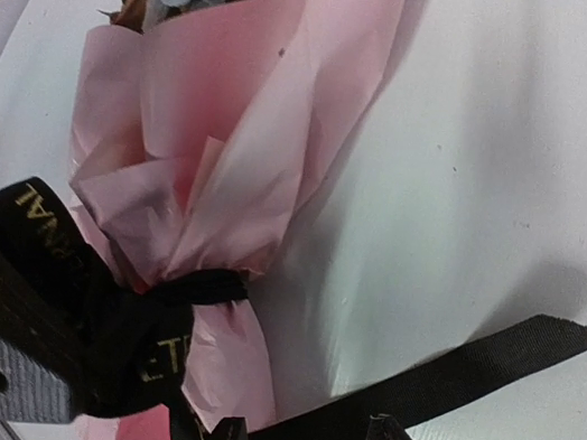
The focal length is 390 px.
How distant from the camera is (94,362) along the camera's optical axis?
69mm

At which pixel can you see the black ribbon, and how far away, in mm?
(204,288), 151 mm

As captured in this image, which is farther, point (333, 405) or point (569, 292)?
point (333, 405)

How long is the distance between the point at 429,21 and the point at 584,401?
20.5 centimetres

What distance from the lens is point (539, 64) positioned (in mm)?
156

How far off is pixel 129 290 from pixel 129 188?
0.040 m

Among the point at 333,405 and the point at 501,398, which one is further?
the point at 333,405

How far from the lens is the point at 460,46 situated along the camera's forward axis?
0.176 m

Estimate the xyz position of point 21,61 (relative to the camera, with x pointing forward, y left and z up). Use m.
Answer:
(0.448, 0.407, 0.243)

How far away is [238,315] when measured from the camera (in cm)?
15.8

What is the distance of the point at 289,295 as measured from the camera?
0.620ft

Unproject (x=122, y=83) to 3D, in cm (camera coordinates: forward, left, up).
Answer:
(16.8, 8.3, 6.7)

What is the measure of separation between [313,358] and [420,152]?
0.365 feet

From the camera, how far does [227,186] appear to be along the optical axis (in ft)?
0.449

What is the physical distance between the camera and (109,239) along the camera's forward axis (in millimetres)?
139

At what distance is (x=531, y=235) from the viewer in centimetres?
14.6

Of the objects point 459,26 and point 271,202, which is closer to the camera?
point 271,202

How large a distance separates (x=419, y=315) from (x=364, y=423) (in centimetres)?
5.7
